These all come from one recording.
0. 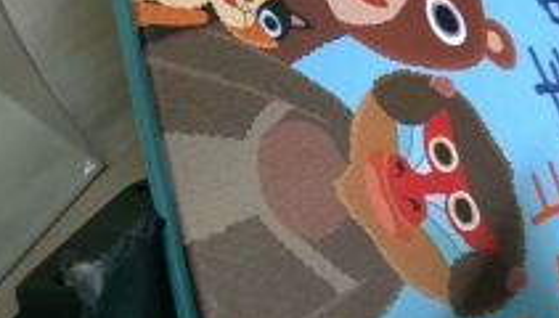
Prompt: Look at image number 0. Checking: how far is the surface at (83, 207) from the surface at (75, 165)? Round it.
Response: Approximately 1 centimetre.

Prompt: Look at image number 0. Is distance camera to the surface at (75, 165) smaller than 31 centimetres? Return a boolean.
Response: true

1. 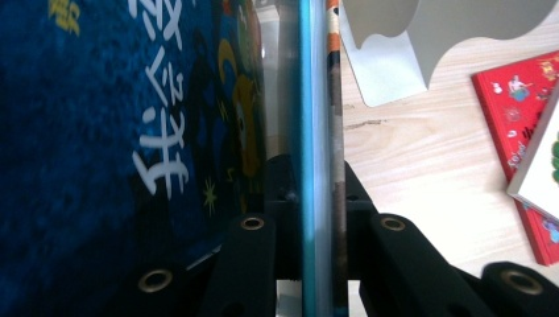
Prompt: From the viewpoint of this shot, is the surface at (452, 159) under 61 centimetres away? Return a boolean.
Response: true

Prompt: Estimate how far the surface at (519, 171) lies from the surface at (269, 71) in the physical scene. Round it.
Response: Just about 32 centimetres.

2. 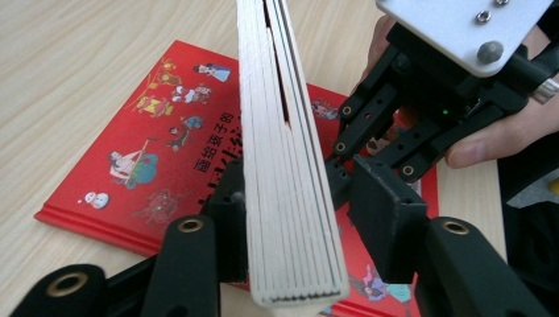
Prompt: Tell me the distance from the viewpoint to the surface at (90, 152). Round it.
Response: Depth: 18 centimetres.

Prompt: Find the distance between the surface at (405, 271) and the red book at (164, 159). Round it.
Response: About 16 centimetres apart.

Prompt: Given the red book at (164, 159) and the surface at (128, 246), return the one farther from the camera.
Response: It would be the red book at (164, 159).

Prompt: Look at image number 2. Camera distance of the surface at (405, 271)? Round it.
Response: Somewhere near 8 centimetres.

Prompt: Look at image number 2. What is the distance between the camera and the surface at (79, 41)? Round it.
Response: About 25 centimetres.

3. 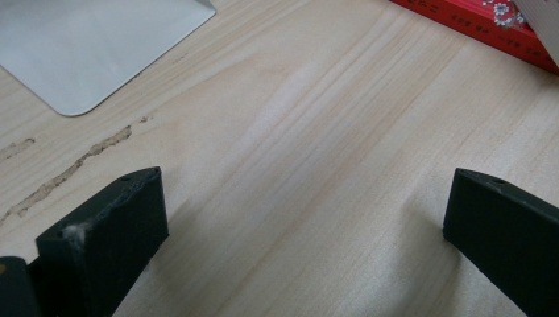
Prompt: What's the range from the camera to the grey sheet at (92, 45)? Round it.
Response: Roughly 13 centimetres from the viewpoint.

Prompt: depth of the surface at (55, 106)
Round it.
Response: Approximately 12 centimetres.

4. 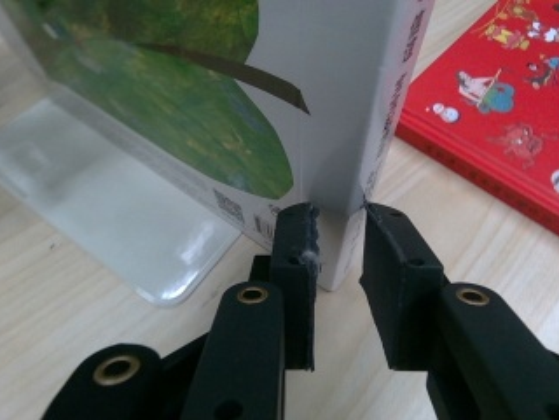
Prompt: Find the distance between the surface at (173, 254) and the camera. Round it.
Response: I'd say 16 centimetres.

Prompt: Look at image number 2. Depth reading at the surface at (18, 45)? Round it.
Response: Somewhere near 23 centimetres.

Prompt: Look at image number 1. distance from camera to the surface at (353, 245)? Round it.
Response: It's 8 centimetres away.

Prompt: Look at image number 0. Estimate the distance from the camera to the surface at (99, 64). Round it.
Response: I'd say 17 centimetres.

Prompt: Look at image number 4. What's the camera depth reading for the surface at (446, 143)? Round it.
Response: Approximately 17 centimetres.

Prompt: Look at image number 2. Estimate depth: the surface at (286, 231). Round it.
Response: Around 9 centimetres.

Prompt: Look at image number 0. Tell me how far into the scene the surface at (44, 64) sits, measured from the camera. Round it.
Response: 16 centimetres or so.

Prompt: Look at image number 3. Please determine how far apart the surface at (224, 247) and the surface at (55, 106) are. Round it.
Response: About 9 centimetres.

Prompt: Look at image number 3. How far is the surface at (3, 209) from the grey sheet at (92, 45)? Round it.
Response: Roughly 8 centimetres in a straight line.

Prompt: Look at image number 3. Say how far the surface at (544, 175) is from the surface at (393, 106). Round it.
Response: That's roughly 6 centimetres.

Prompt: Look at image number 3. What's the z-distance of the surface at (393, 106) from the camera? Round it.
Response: The surface at (393, 106) sits about 12 centimetres away.

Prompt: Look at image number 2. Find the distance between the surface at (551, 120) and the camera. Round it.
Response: Estimated at 14 centimetres.

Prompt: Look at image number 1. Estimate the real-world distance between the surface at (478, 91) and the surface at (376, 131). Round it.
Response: 15 centimetres

